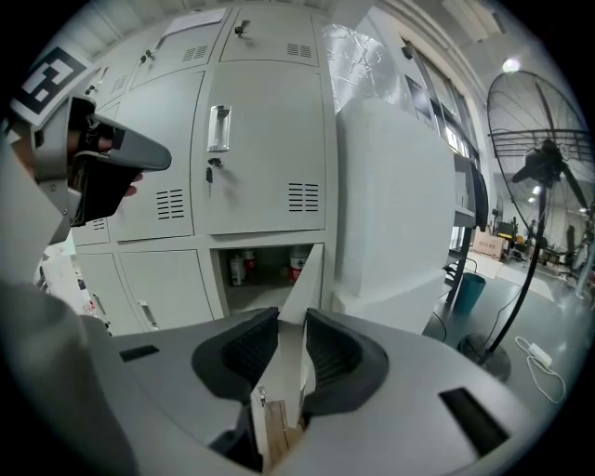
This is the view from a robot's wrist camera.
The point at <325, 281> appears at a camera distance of 347 mm.
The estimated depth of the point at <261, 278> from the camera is 560 mm.
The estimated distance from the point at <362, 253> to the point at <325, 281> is 116 mm.
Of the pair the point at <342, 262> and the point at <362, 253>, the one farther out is the point at <342, 262>.
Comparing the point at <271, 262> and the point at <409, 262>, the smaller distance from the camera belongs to the point at <409, 262>.
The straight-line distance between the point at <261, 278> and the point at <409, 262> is 523 mm.
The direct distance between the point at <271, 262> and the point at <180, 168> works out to 530 mm.
